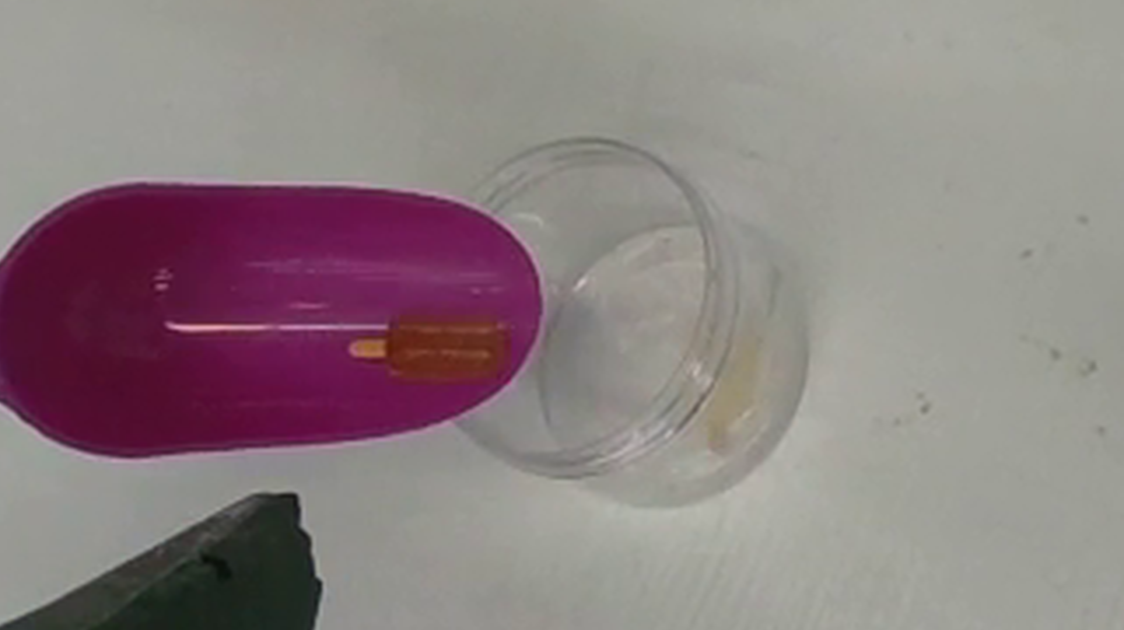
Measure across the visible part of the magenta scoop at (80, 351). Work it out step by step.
Physical size ≈ 5.1 cm
Edges: (80, 197), (80, 446)
Apparent size = 446 - 197 = 249 px
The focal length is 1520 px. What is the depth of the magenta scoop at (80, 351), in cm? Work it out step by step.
Distance from the camera = focal length × physical size / apparent size = 1520 × 5.1 / 249 = 31.1 cm
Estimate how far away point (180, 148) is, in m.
0.508
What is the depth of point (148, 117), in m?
0.517
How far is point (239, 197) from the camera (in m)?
0.323
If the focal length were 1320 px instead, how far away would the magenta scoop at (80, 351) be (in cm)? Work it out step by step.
Distance from the camera = focal length × physical size / apparent size = 1320 × 5.1 / 249 = 27.0 cm
